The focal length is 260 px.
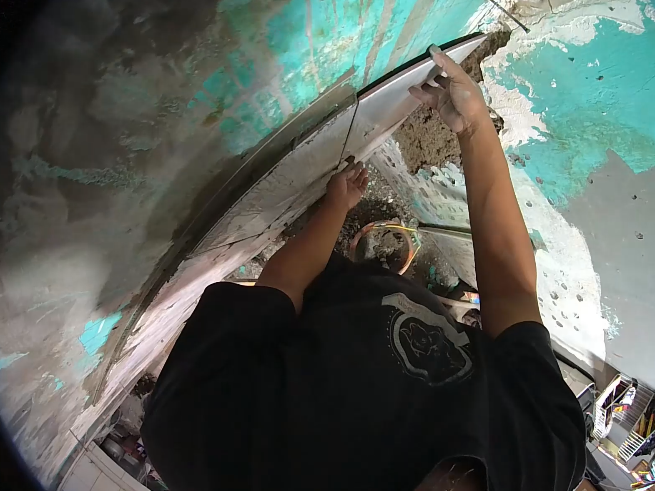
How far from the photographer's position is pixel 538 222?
1.408 feet

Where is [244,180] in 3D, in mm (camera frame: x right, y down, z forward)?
(-84, -64, 244)

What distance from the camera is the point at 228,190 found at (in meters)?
0.238

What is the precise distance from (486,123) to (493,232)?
136 mm

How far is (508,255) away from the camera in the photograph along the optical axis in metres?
0.253

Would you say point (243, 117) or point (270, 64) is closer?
point (270, 64)

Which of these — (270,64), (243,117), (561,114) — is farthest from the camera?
(561,114)

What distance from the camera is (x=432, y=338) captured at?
0.249 metres

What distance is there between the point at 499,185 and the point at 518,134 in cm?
19.6

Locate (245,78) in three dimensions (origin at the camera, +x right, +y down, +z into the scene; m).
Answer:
(-0.045, -0.085, 0.107)

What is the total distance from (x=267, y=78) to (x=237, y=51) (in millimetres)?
38

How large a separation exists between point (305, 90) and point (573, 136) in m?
0.374

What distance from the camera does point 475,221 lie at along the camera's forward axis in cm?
28.7

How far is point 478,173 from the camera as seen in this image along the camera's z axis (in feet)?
0.867

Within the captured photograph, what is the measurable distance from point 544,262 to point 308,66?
27.37 inches

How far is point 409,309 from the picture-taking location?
288 mm

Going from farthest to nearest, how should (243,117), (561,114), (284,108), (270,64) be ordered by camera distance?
(561,114)
(284,108)
(243,117)
(270,64)

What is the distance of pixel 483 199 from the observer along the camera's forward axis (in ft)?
0.877

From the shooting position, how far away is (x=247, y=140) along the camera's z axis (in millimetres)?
175

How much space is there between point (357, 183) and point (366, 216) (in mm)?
715

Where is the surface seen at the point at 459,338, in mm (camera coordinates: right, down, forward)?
(167, 120, 283)
